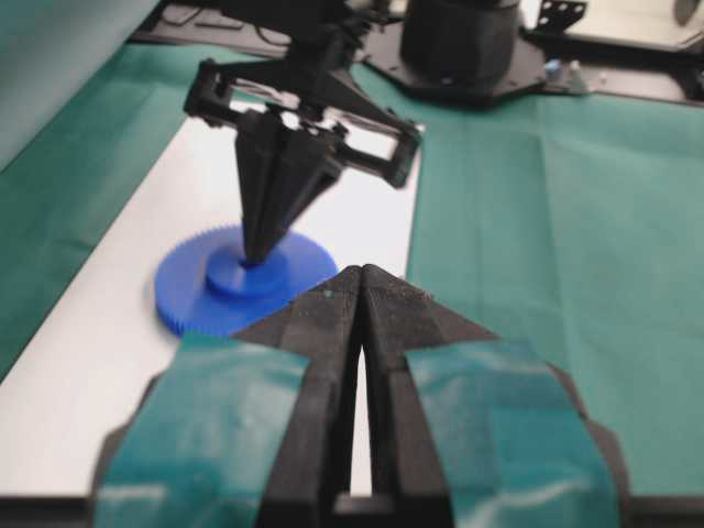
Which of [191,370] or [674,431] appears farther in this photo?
[674,431]

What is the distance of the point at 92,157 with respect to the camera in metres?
0.52

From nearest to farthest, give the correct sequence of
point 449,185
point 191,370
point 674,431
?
point 191,370 < point 674,431 < point 449,185

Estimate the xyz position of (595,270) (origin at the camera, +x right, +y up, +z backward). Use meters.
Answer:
(0.165, -0.007, -0.450)

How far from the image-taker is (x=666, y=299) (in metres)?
0.43

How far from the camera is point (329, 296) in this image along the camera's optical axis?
0.402ft

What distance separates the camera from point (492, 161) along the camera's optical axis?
0.55 m

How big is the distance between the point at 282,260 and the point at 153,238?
0.313 feet

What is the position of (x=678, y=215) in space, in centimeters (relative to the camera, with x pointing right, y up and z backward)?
(24.7, 3.2, -51.0)

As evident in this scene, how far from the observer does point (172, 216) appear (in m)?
0.46

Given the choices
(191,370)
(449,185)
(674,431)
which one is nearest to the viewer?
(191,370)

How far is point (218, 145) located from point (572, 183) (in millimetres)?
275

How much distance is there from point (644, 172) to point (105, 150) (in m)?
0.42

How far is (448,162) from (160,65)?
291 mm

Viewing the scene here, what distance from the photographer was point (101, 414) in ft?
1.09

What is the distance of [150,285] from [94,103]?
0.26 meters

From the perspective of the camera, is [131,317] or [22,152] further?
[22,152]

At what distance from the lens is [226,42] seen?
2.344ft

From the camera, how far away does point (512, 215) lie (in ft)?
1.62

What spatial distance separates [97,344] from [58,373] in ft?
0.08

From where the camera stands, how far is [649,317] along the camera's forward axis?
0.42 m

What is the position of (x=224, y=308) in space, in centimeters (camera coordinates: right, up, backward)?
(-6.2, -2.7, -37.6)

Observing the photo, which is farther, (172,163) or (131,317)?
(172,163)
